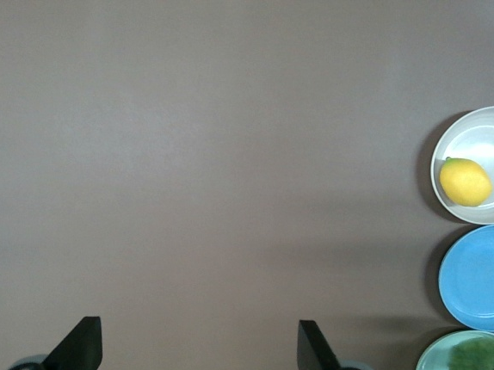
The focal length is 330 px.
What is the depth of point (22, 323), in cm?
67.1
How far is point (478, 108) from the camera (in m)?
0.57
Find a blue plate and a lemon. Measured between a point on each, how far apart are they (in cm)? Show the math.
Blue plate: pixel (466, 279), depth ≈ 59.7 cm
Lemon: pixel (466, 184), depth ≈ 53.3 cm
Difference across the image ≈ 17.3 cm
Depth difference = 59.7 - 53.3 = 6.4 cm
Straight-line distance = √(difference across the image² + depth difference²) = √(17.3² + 6.4²) = 18.4 cm
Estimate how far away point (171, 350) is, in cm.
66.0
